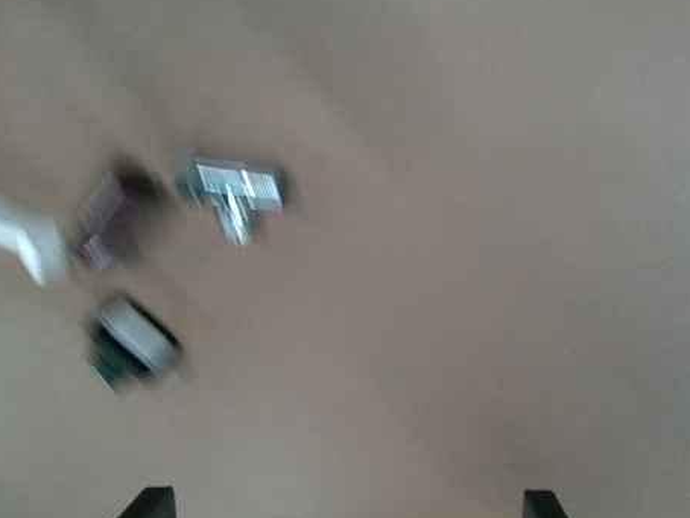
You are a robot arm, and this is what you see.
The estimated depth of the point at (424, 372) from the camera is 35 cm.
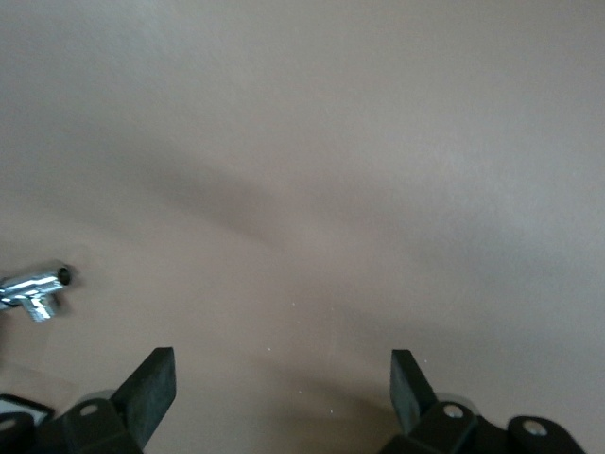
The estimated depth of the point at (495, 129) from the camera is 26 cm.
